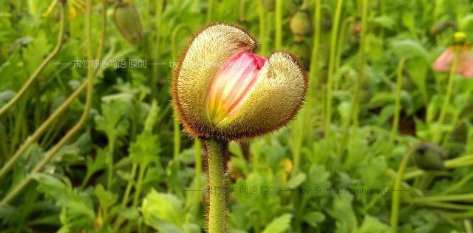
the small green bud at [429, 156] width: 1.4 centimeters.
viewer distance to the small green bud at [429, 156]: 43.0 centimeters.
